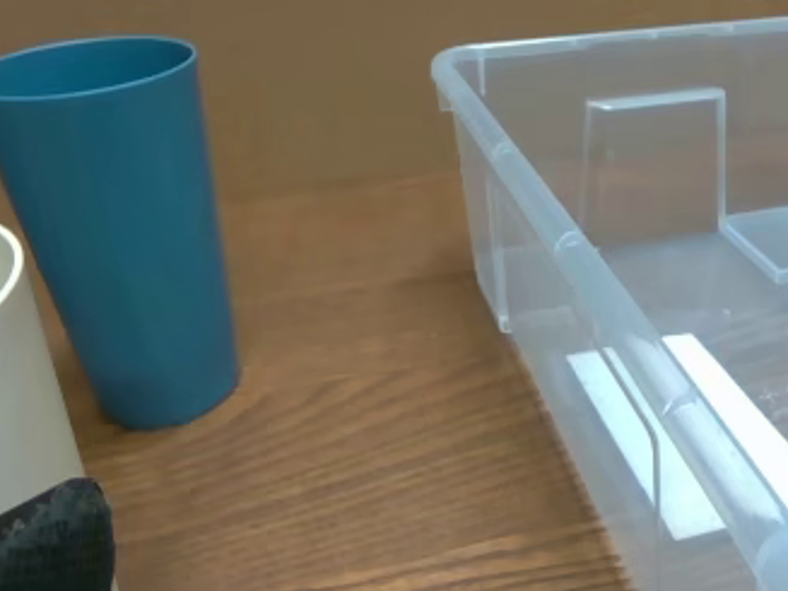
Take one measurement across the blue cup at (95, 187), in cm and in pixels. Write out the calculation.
Actual size ≈ 17.8 cm
Opposite edges: (75, 43), (129, 425)
Size in pixels = √((129 − 75)² + (425 − 43)²) = 386 px
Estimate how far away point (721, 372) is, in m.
0.387
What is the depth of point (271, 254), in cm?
51.8
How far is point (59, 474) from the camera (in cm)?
18.8
